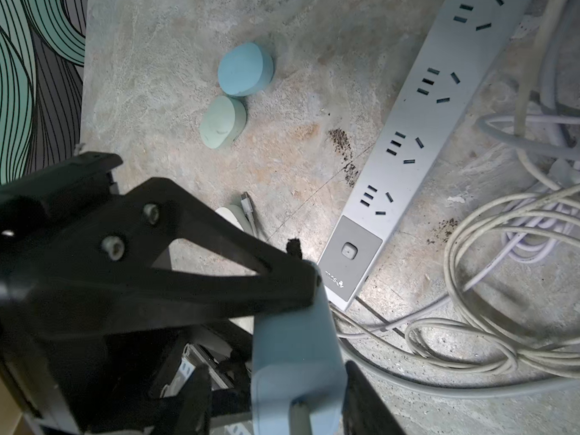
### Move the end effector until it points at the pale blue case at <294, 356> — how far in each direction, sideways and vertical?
Right 7 mm, up 17 mm

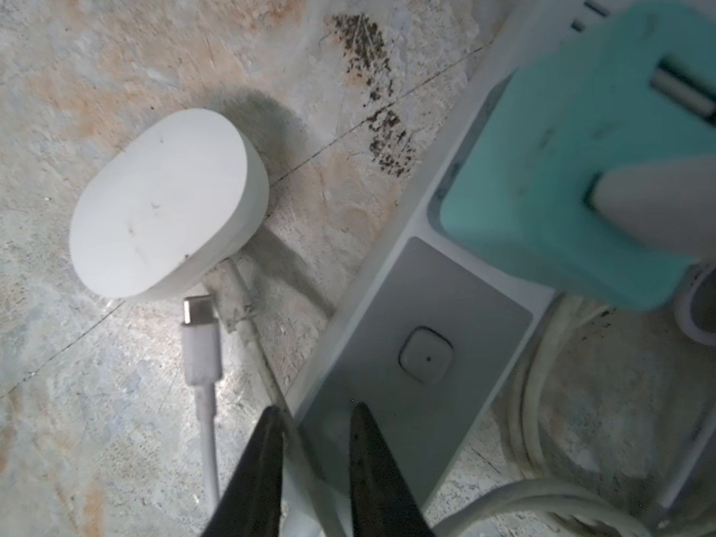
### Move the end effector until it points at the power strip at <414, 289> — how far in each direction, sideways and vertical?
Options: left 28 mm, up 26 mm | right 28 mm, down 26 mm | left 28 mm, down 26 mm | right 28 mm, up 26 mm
right 28 mm, up 26 mm

